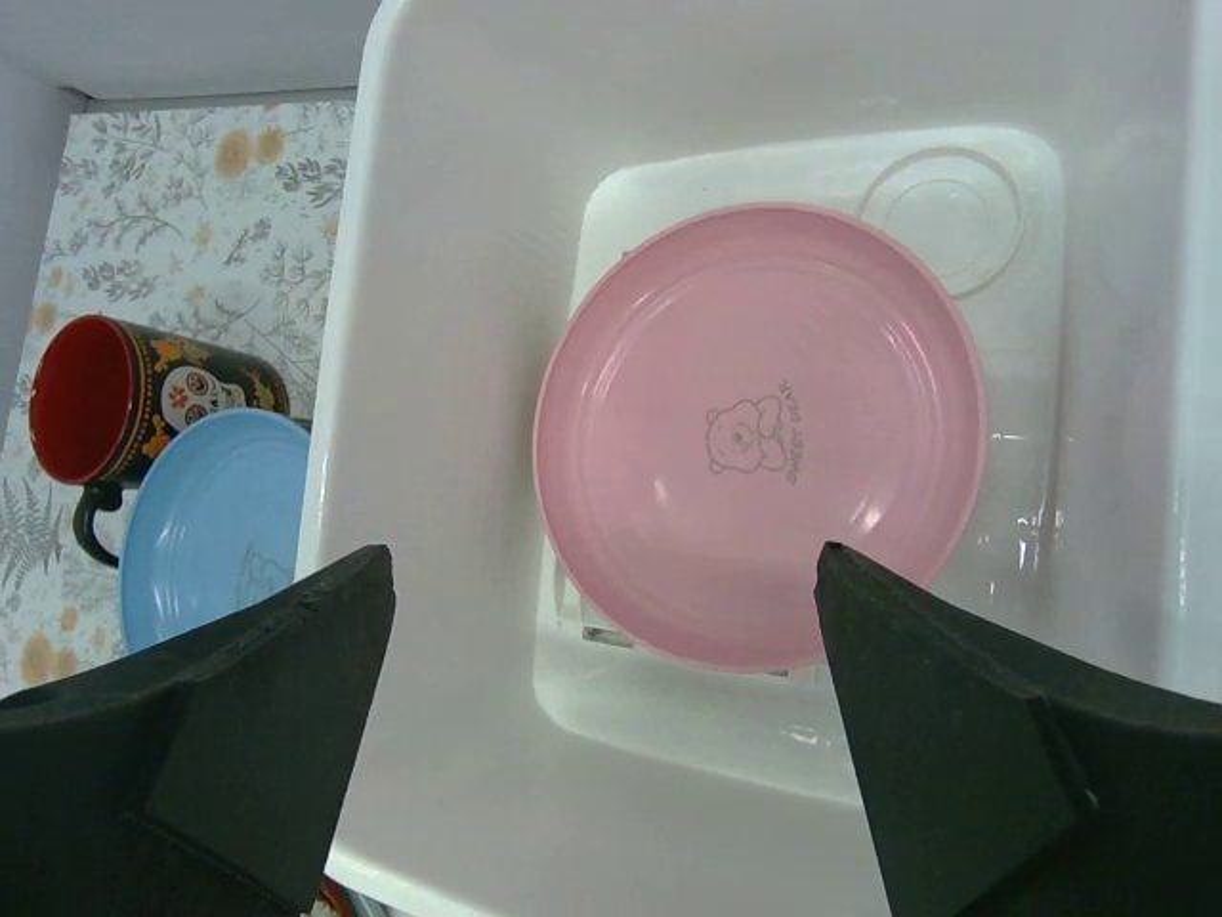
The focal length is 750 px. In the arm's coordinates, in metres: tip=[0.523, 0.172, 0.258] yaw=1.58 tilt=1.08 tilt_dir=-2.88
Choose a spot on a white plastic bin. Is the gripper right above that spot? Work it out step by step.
White plastic bin: at (548, 772)
Where the gripper would land: (796, 571)
Gap right in the image: about -0.112 m
Gap up in the image: about -0.089 m
Image right, in the arm's axes = (cos(yaw), sin(yaw)) = (cos(1.58), sin(1.58)) = (-0.009, 1.000)
Image up, in the arm's axes = (-sin(yaw), cos(yaw)) = (-1.000, -0.009)
Move = gap right * image right + gap up * image up = -0.112 * (-0.009, 1.000) + (-0.089) * (-1.000, -0.009) = (0.090, -0.111) m
Goal = tip + move = (0.523, 0.172) + (0.090, -0.111) = (0.613, 0.061) m
Length of the move = sqrt(0.090^2 + (-0.111)^2) = 0.143 m
Lined up (within 0.02 m)? 0.143 >= 0.02, so no
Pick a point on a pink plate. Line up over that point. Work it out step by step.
Pink plate: at (760, 396)
Where the gripper would land: (796, 571)
Gap right in the image: about -0.013 m
Gap up in the image: about 0.077 m
Image right, in the arm's axes = (cos(yaw), sin(yaw)) = (cos(1.58), sin(1.58)) = (-0.009, 1.000)
Image up, in the arm's axes = (-sin(yaw), cos(yaw)) = (-1.000, -0.009)
Move = gap right * image right + gap up * image up = -0.013 * (-0.009, 1.000) + 0.077 * (-1.000, -0.009) = (-0.077, -0.014) m
Goal = tip + move = (0.523, 0.172) + (-0.077, -0.014) = (0.446, 0.158) m
Length of the move = sqrt((-0.077)^2 + (-0.014)^2) = 0.078 m
Lined up before the move (within 0.02 m)? 0.078 >= 0.02, so no
